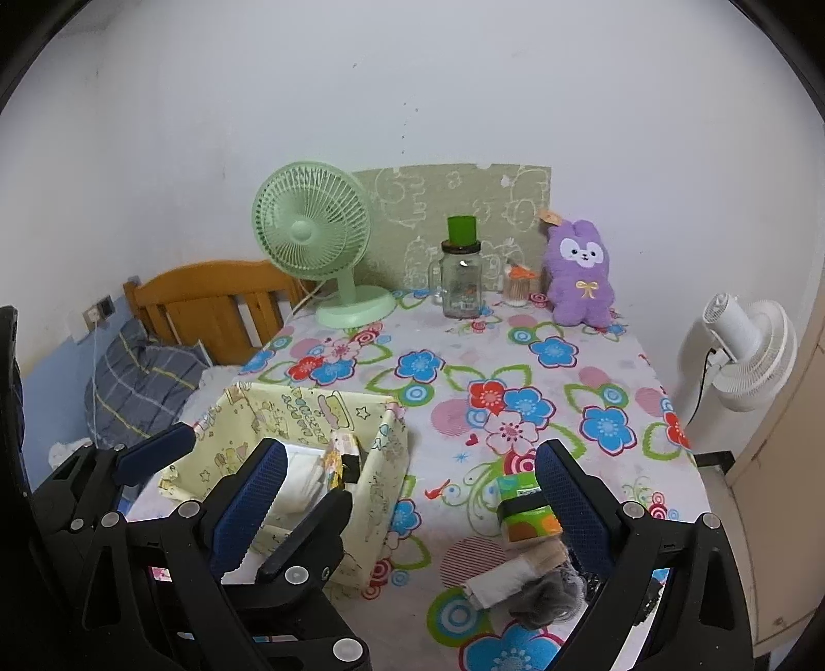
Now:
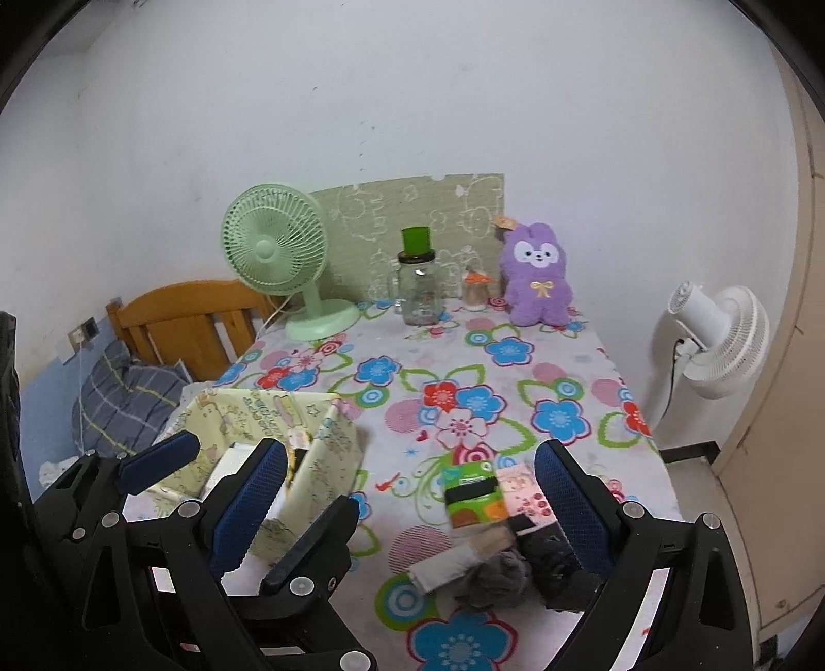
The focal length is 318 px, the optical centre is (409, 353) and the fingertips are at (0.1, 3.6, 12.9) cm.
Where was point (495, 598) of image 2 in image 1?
[555, 616]
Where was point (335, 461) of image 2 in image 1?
[390, 470]
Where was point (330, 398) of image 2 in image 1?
[385, 401]
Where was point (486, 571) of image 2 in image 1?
[551, 590]
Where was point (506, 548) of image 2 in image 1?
[562, 563]
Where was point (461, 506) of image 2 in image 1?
[519, 519]
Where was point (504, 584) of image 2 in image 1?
[567, 602]
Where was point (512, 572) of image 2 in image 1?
[572, 589]
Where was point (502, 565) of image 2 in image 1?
[564, 582]
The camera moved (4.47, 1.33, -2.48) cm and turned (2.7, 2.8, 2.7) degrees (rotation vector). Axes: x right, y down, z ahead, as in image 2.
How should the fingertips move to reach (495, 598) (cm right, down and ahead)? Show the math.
Same point in image 1: (555, 616)
Lens distortion: too large to triangulate
Depth ≈ 17.2 cm
Right of the camera ≈ 6.2 cm
Down from the camera ≈ 17.6 cm
Offset = (right, down, depth) - fingertips = (6.2, 17.6, 17.2) - (0.1, 3.6, 12.9) = (6.1, 14.0, 4.3) cm
If I closed now, would that point be between the fingertips? no
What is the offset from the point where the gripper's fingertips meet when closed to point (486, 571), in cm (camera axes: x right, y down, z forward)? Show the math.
Same point in image 1: (551, 590)
Lens distortion: too large to triangulate
Depth ≈ 18.1 cm
Right of the camera ≈ 5.4 cm
Down from the camera ≈ 15.3 cm
Offset = (right, down, depth) - fingertips = (5.4, 15.3, 18.1) - (0.1, 3.6, 12.9) = (5.3, 11.7, 5.2) cm
If I closed now, would that point be between the fingertips? no
